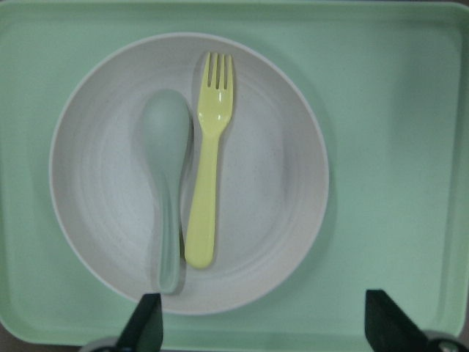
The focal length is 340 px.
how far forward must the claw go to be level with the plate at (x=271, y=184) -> Still 111mm.
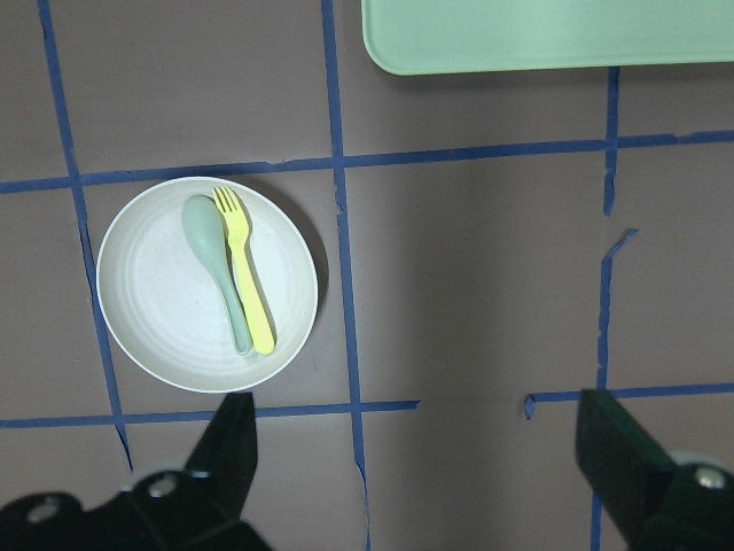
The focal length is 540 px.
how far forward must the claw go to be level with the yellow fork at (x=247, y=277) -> Still 330mm.
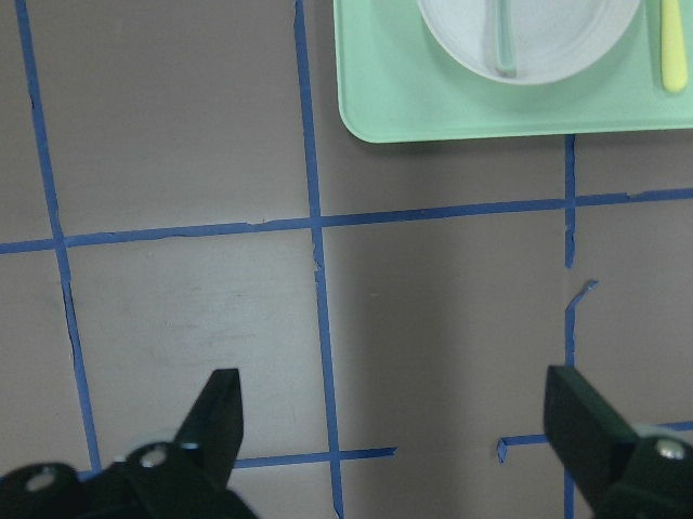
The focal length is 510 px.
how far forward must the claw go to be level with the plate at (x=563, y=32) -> Still 336mm.
